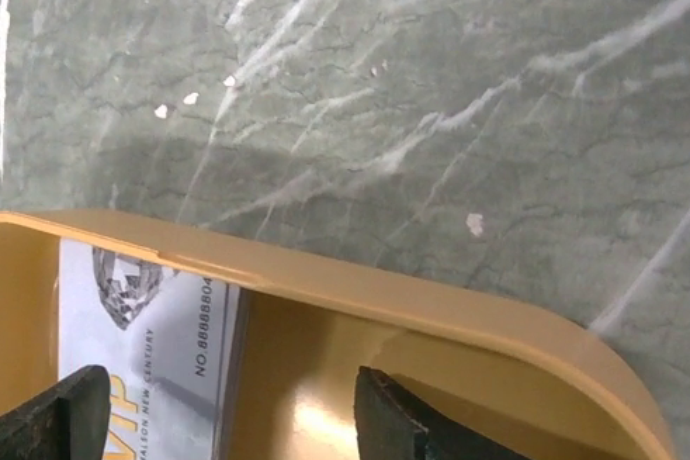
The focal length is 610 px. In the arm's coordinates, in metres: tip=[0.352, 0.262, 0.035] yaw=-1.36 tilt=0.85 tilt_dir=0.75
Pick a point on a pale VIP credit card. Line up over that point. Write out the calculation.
Pale VIP credit card: pixel (146, 315)
Spot straight below the gripper: (232, 383)
Gap right in the picture ≈ -0.023 m
Gap up in the picture ≈ 0.016 m
Picture right, in the arm's axes = (cos(yaw), sin(yaw)) = (cos(-1.36), sin(-1.36)) = (0.209, -0.978)
Picture up, in the arm's axes = (-sin(yaw), cos(yaw)) = (0.978, 0.209)
Move = gap right · picture right + gap up · picture up = -0.023 · (0.209, -0.978) + 0.016 · (0.978, 0.209) = (0.011, 0.026) m
New position = tip + move = (0.352, 0.262) + (0.011, 0.026) = (0.363, 0.288) m
Length of the move = √(0.011² + 0.026²) = 0.028 m
Lined up before moving (within 0.02 m)? 0.028 ≥ 0.02, so no
